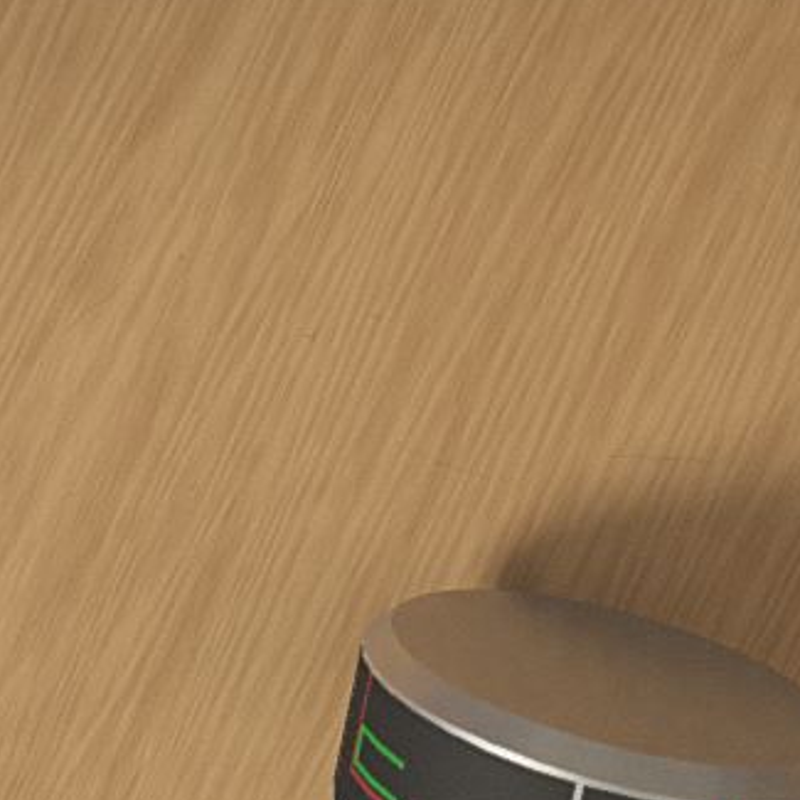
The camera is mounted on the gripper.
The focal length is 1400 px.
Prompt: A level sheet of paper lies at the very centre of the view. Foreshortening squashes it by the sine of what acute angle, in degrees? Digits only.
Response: 81

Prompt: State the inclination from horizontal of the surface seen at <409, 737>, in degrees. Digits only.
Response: 53

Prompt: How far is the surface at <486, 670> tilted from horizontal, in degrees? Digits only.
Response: 90

